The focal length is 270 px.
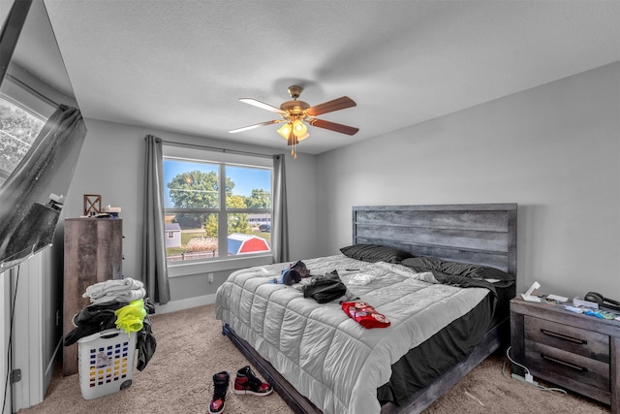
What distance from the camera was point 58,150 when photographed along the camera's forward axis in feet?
3.31

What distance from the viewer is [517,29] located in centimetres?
168

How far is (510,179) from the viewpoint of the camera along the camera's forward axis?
105 inches

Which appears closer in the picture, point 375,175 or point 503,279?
point 503,279

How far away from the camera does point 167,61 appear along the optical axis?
2.00m

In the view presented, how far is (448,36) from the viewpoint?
1744 mm

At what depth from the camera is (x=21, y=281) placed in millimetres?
1878

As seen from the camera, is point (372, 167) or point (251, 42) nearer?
point (251, 42)

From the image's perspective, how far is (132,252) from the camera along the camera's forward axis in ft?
11.1

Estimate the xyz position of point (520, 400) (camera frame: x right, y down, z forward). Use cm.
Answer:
(148, 136, 188)

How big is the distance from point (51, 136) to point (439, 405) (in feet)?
8.33

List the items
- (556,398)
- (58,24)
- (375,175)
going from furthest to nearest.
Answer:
(375,175), (556,398), (58,24)

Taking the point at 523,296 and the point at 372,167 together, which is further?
the point at 372,167

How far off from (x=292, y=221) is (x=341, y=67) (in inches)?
122

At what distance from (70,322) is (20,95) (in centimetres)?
236

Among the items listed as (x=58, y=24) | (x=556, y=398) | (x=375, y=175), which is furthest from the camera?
(x=375, y=175)

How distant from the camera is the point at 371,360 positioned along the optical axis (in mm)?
1390

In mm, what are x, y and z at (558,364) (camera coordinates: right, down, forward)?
(1821, 1150, 1962)

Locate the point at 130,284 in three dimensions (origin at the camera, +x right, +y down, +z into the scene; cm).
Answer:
(-145, 62, 216)

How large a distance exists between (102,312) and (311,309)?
1518 mm

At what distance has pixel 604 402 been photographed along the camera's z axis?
71.2 inches

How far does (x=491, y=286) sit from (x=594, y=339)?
0.65 meters

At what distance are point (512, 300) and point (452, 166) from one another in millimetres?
1537
